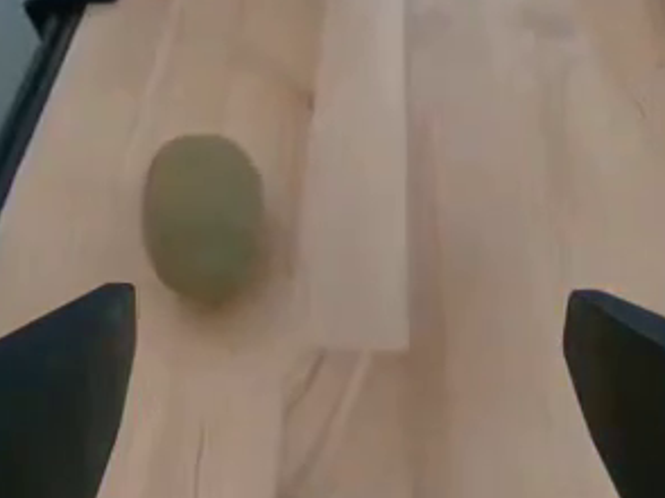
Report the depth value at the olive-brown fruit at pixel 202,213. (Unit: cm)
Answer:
Estimated at 28.2 centimetres.
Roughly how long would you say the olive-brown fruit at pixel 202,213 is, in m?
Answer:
I'd say 0.067 metres.
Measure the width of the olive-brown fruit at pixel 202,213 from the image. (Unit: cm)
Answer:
Probably around 4.7 centimetres.
